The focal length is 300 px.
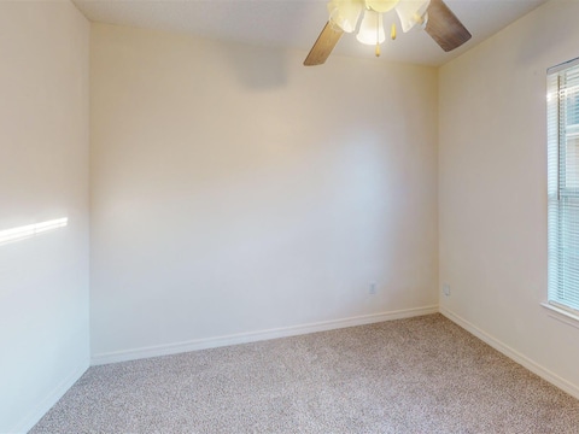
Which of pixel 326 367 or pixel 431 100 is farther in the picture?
pixel 431 100

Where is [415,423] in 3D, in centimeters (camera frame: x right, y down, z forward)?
(73, 118, 163)

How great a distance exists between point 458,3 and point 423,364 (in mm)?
2596

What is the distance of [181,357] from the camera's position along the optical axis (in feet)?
8.37

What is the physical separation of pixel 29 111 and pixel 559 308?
3.46 metres

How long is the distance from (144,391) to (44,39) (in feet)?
7.49

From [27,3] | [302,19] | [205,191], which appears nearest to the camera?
[27,3]

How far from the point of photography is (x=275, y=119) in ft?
8.81

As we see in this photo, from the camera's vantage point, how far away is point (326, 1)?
2008mm

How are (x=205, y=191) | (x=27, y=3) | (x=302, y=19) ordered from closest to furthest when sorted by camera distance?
(x=27, y=3)
(x=302, y=19)
(x=205, y=191)

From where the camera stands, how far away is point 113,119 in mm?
2486

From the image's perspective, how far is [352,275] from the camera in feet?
9.47

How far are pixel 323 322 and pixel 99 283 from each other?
1884mm

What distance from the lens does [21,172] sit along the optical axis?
1.81 m

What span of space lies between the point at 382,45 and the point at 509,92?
1109 mm

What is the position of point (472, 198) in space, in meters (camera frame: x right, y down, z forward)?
(1.69, -0.17, 2.56)

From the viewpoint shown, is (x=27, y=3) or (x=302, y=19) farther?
(x=302, y=19)

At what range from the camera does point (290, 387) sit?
205 cm

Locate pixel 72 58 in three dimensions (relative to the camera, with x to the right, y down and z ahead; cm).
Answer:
(-146, -109, 227)

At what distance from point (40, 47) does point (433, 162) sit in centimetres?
316

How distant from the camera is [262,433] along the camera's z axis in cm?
168

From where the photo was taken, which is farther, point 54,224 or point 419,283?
point 419,283

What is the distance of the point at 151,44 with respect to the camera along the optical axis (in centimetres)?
251
